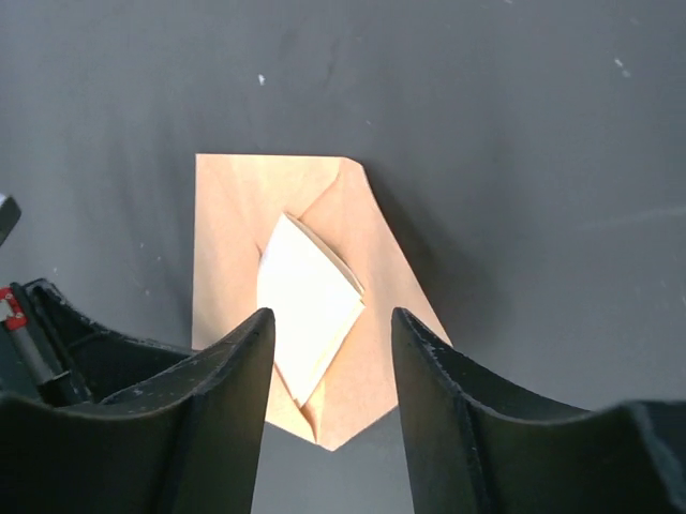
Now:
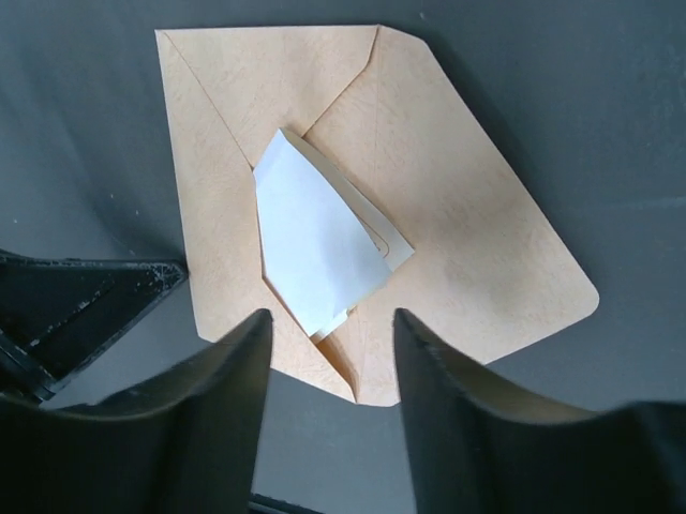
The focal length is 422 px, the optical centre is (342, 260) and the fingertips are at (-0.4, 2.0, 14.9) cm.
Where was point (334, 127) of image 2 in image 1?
[316, 216]
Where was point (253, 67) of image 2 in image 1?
[263, 179]
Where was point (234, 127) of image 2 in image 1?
[246, 217]
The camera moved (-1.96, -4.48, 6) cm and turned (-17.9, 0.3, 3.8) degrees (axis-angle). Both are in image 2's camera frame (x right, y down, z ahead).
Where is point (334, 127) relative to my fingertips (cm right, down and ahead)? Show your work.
Same point in image 1: (316, 216)
Lens distortion: small
Corrected for the turn = (316, 216) rotated by (17.9, -0.3, -3.8) degrees = (304, 76)
Parallax in y = 76 - 127 = -51 px
Pixels from centre = 76 - 260 = -184 px
Depth = (focal length × move down - pixels from centre × move ahead) / parallax = (422 × (-4.48) - (-184) × 6) / (-51) = (-1890.56 - (-1104)) / (-51) = -786.56 / (-51) = 15.4 cm
Right of the camera = (x - centre x) × depth / focal length = (334 - 342) × 15.4 / 422 = -0.3 cm
Down from the camera = (y - centre y) × depth / focal length = (127 - 260) × 15.4 / 422 = -4.9 cm
Offset = (right, down, depth) - fingertips = (-0.3, -4.9, 15.4) - (-0.4, 2.0, 14.9) = (0.1, -6.9, 0.5) cm
Is that point where the fingertips would close? no
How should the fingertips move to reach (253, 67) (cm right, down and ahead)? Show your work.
Same point in image 1: (263, 179)
Lens distortion: small
Corrected for the turn = (263, 179) rotated by (17.9, -0.3, -3.8) degrees = (241, 35)
Parallax in y = 35 - 67 = -32 px
Pixels from centre = 35 - 260 = -225 px
Depth = (focal length × move down - pixels from centre × move ahead) / parallax = (422 × (-4.48) - (-225) × 6) / (-32) = (-1890.56 - (-1350)) / (-32) = -540.56 / (-32) = 16.9 cm
Right of the camera = (x - centre x) × depth / focal length = (253 - 342) × 16.9 / 422 = -3.6 cm
Down from the camera = (y - centre y) × depth / focal length = (67 - 260) × 16.9 / 422 = -7.7 cm
Offset = (right, down, depth) - fingertips = (-3.6, -7.7, 16.9) - (-0.4, 2.0, 14.9) = (-3.2, -9.7, 2.0) cm
Is that point where the fingertips would close? no
